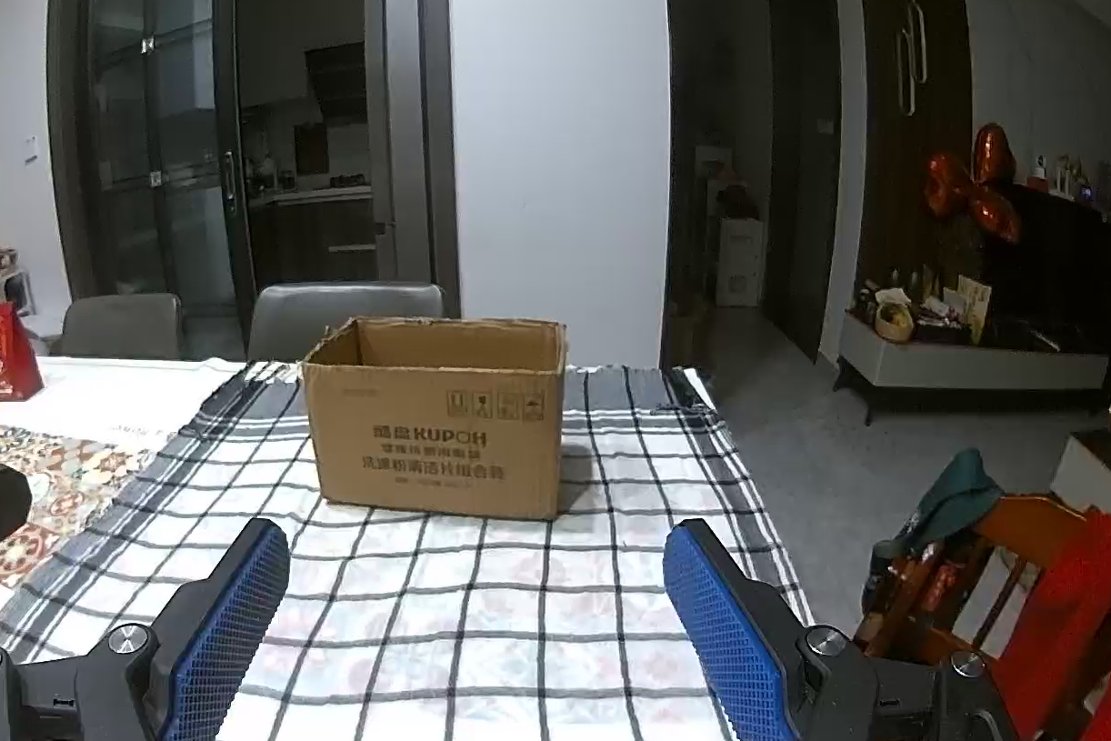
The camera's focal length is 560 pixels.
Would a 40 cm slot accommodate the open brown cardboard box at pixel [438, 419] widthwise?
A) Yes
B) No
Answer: A
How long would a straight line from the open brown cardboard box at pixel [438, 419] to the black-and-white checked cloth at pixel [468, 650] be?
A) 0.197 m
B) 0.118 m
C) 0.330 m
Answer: A
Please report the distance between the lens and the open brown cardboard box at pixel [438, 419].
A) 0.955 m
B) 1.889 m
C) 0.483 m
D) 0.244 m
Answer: C
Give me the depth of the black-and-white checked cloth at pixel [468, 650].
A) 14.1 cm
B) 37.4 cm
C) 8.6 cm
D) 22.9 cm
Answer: B
